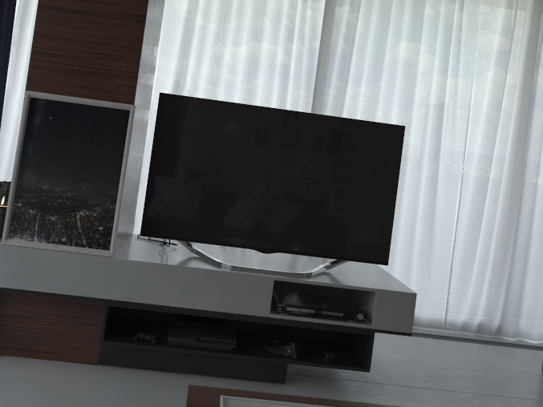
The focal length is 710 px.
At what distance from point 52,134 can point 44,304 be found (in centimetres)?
78

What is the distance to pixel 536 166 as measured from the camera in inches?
195

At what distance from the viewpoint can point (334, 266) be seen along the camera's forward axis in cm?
369

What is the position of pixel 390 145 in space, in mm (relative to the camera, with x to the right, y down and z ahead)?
(593, -291, 3527)

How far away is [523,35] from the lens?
16.1 feet

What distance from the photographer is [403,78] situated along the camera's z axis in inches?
192

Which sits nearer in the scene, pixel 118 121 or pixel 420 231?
pixel 118 121

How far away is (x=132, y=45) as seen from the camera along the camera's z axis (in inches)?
127

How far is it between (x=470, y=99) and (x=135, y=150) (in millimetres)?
2478

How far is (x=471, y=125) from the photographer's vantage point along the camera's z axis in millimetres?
4902

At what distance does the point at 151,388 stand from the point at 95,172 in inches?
38.5

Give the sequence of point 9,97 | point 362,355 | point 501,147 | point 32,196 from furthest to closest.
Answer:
point 501,147 > point 9,97 > point 362,355 > point 32,196

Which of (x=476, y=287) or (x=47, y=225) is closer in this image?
(x=47, y=225)

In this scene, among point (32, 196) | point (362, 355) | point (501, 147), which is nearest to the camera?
point (32, 196)

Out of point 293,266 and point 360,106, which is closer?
point 293,266

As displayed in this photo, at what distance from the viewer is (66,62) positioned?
3.22 m

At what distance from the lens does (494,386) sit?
3857mm

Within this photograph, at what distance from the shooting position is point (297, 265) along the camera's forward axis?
3.75 m

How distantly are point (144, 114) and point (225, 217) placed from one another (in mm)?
781

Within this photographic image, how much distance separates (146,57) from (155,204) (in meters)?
0.73

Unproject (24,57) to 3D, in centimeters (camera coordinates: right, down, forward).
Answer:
(-166, -98, 469)

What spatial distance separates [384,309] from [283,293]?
52cm

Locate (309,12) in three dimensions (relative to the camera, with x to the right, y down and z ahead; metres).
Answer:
(0.26, -1.32, 4.80)
